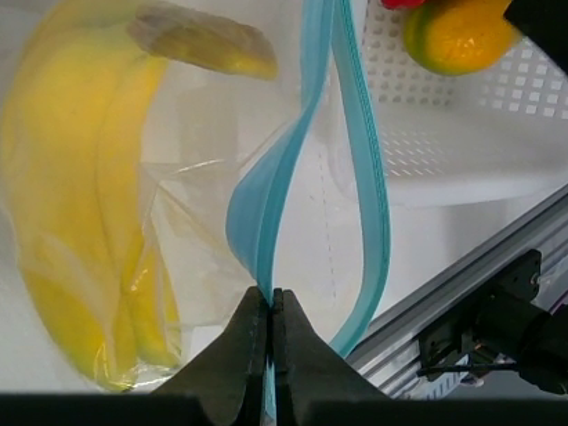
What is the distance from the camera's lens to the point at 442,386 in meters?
0.602

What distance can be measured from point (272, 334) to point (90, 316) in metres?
0.147

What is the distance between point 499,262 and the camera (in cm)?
58.9

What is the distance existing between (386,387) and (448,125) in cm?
27.0

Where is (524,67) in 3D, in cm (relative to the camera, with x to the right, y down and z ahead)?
(19.4, -11.8, 43.7)

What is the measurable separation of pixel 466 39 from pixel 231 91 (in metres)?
0.166

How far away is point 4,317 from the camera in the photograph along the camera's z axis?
30.1 centimetres

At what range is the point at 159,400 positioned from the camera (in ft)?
0.107

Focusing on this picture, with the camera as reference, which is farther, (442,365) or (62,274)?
(442,365)

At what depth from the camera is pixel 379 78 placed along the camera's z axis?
15.93 inches

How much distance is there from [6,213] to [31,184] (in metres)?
0.047

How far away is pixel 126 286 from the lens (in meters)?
0.234

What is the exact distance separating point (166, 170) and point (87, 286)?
9.6 cm

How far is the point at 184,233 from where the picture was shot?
0.321m

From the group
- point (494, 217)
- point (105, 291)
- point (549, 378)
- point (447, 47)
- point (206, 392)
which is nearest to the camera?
point (206, 392)

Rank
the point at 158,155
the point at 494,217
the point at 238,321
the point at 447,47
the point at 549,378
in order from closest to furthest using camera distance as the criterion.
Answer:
the point at 238,321 < the point at 158,155 < the point at 447,47 < the point at 549,378 < the point at 494,217

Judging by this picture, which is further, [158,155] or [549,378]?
[549,378]

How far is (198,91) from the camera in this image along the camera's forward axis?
1.017 feet

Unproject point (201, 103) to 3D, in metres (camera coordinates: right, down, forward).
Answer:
(-0.048, -0.063, 0.312)

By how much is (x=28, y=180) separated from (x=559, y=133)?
37.9 cm

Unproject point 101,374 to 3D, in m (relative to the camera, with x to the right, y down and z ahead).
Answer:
(-0.078, 0.069, 0.228)

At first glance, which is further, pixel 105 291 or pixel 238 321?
pixel 105 291

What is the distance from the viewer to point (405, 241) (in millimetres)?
493
